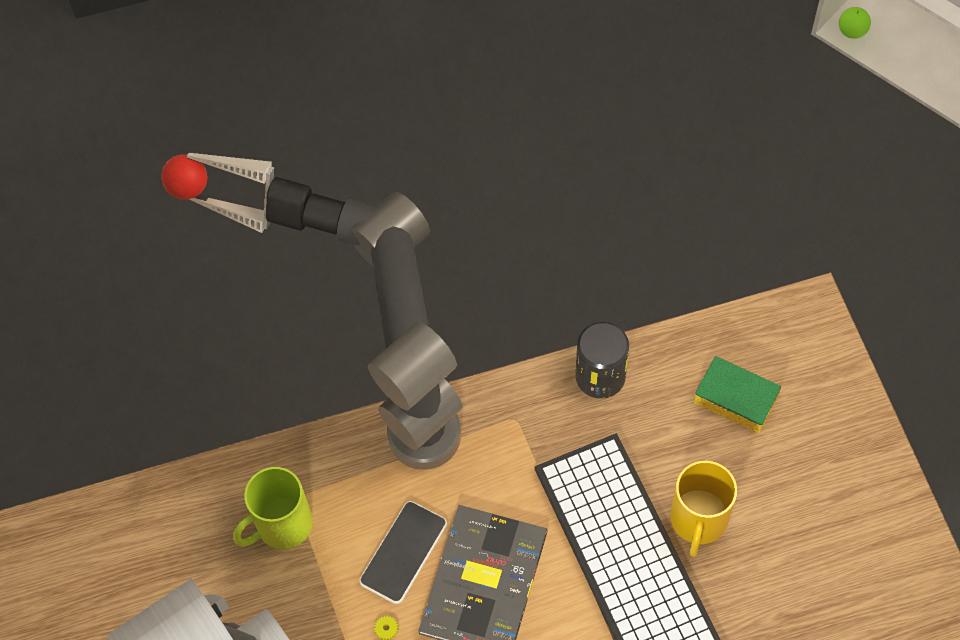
the can at <601, 360> depth value - 2.28 m
the sponge at <737, 394> camera distance - 2.33 m
the phone at <403, 552> z-depth - 2.27 m
